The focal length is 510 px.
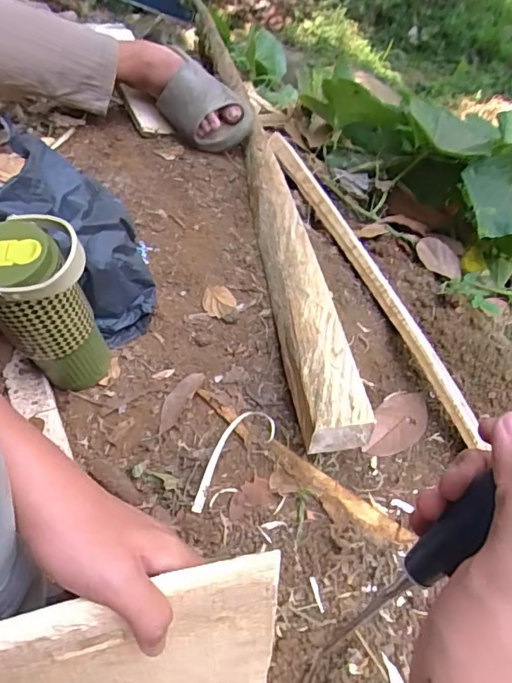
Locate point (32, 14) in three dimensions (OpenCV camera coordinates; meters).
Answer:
(-0.353, -0.515, 0.803)

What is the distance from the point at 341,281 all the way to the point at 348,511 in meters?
0.317

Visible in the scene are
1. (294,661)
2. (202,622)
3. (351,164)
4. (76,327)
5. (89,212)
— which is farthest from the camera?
(351,164)

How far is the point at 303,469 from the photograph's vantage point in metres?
0.526

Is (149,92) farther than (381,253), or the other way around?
(149,92)

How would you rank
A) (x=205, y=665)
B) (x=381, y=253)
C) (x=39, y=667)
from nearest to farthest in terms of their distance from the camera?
(x=39, y=667)
(x=205, y=665)
(x=381, y=253)

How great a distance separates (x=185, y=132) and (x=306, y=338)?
598 mm

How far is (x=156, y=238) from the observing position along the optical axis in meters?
0.772

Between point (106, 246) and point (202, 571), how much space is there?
409mm

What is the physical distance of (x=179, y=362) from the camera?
0.628m

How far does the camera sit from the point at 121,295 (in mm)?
627

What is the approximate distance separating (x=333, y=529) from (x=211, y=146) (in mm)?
700

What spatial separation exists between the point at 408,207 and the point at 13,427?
0.824 m

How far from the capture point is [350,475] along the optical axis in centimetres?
53.2

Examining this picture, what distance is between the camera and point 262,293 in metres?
0.667

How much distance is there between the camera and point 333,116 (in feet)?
3.230

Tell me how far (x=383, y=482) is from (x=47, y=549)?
0.354 meters

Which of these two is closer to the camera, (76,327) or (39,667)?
(39,667)

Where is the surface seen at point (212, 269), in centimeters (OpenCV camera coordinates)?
(-6.2, -10.3, 72.4)

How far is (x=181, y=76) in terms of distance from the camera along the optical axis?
0.882m

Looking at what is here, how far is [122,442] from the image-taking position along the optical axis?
572 millimetres

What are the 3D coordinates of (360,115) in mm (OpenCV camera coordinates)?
(197, -427, 963)

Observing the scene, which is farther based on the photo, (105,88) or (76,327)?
(105,88)
